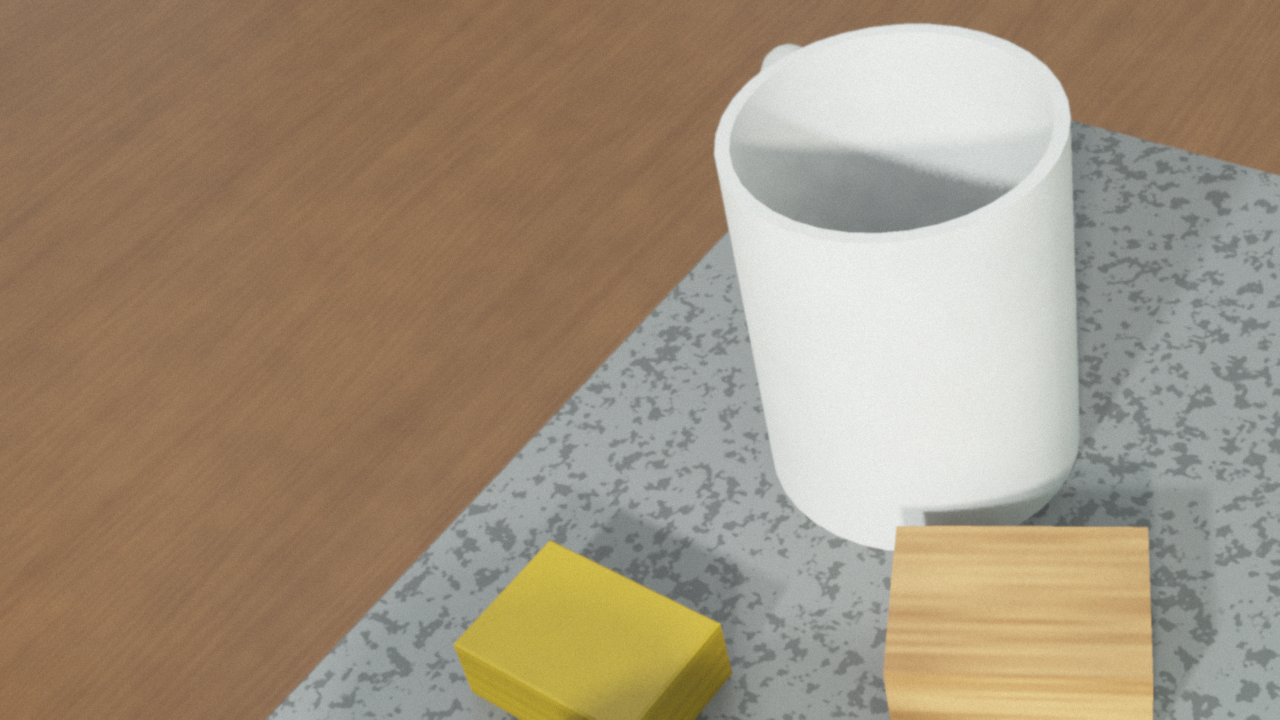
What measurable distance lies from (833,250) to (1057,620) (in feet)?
0.29

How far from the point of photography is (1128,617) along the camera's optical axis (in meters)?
0.38

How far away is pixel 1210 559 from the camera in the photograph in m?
0.41

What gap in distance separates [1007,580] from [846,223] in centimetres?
10.1

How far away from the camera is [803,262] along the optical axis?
380mm

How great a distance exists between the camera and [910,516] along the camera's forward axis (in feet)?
1.39

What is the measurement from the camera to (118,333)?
1841 mm

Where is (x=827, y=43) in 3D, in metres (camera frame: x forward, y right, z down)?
(0.419, 0.041, -0.070)

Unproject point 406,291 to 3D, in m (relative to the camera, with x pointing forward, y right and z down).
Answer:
(1.808, -0.222, -0.065)

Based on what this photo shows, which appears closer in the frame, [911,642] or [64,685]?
[911,642]

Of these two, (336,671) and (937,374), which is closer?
(937,374)

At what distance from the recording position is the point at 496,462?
1623 mm

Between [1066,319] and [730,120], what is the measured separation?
8.4cm

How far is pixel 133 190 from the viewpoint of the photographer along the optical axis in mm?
2010

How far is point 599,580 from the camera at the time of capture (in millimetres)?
417

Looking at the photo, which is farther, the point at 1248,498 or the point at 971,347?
the point at 1248,498

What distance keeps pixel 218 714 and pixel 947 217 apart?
1.15 metres

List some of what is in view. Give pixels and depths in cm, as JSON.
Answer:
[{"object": "block", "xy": [1019, 624], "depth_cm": 38.6}]
